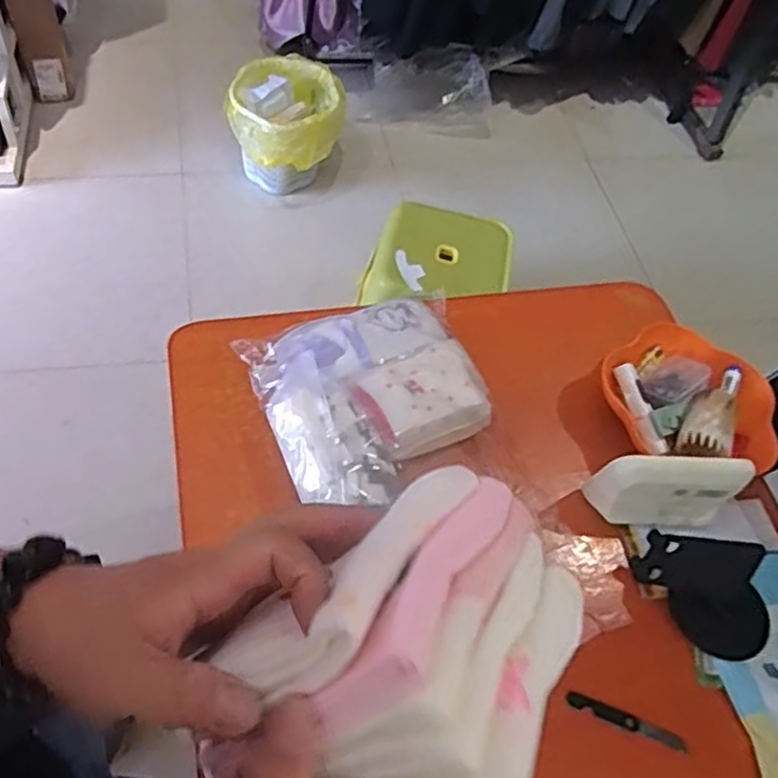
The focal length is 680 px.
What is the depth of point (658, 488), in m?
0.675
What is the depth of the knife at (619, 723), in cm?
64.0
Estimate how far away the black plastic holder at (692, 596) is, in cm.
65.4
